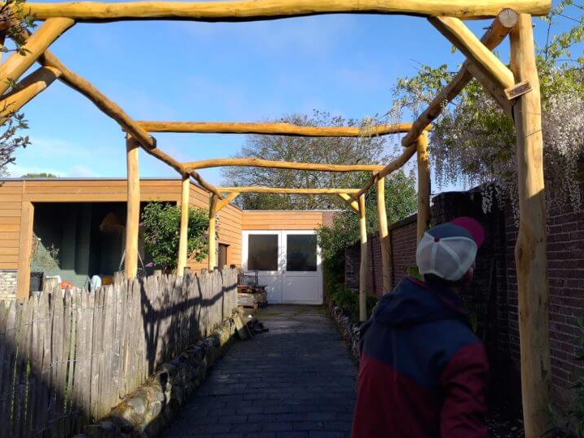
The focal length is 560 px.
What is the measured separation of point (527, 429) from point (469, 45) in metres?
2.20

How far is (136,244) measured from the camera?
20.8ft

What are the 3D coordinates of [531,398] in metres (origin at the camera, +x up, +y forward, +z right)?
(-0.95, 2.99, 1.27)

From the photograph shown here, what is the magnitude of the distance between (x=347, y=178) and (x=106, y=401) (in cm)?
2506

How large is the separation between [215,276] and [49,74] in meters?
6.88

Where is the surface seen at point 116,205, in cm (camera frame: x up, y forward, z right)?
(50, 2005, -626)

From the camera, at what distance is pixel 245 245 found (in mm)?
22142

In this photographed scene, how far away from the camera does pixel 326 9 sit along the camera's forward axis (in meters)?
3.52

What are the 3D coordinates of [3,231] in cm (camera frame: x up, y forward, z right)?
(-35, 1675, -854)

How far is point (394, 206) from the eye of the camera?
21.0 m

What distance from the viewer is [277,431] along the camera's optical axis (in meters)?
5.35

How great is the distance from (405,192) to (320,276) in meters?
4.55

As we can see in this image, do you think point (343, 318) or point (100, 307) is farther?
point (343, 318)

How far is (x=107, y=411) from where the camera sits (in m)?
4.52

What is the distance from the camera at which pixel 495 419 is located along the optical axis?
474 centimetres

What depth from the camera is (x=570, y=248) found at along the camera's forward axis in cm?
408

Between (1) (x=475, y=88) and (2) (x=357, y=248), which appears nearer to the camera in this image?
(1) (x=475, y=88)

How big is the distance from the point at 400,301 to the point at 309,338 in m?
9.90

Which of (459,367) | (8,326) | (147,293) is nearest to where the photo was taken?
(459,367)

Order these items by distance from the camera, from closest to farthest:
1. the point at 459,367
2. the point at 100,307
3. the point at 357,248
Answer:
the point at 459,367, the point at 100,307, the point at 357,248

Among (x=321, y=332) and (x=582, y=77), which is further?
(x=321, y=332)

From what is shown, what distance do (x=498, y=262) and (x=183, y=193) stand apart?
17.1 ft

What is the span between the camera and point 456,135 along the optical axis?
4604 mm
